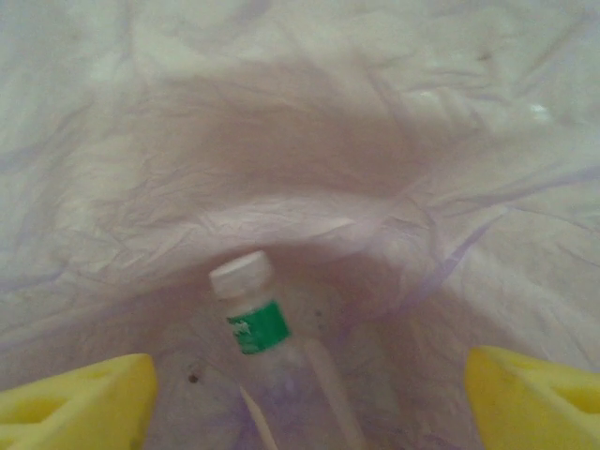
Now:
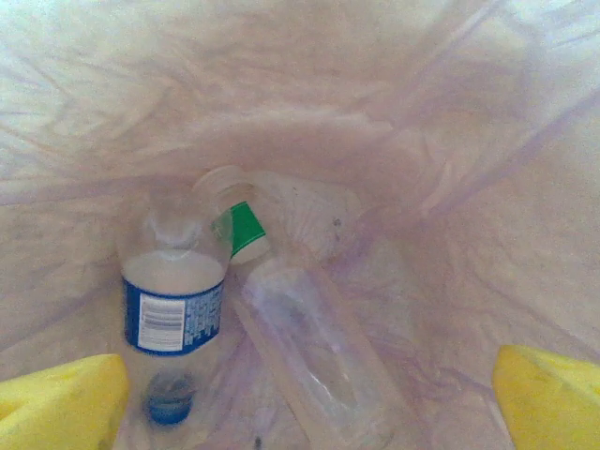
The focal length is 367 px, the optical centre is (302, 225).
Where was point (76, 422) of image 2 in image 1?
on the gripper
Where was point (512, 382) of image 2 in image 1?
on the gripper
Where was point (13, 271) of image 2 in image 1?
hidden
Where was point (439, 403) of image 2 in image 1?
out of view
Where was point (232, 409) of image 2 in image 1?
out of view
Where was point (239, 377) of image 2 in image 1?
out of view
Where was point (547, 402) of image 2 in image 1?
on the gripper
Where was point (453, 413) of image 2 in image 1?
out of view
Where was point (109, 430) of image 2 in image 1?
on the gripper
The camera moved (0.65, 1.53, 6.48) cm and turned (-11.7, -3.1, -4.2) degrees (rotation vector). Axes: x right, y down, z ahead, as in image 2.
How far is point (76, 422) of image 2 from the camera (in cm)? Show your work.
Match in image 1: it moves with the camera, so can't triangulate
Depth ~ 7.5 cm
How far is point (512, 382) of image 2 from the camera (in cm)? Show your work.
Match in image 1: it moves with the camera, so can't triangulate
Depth ~ 8.6 cm
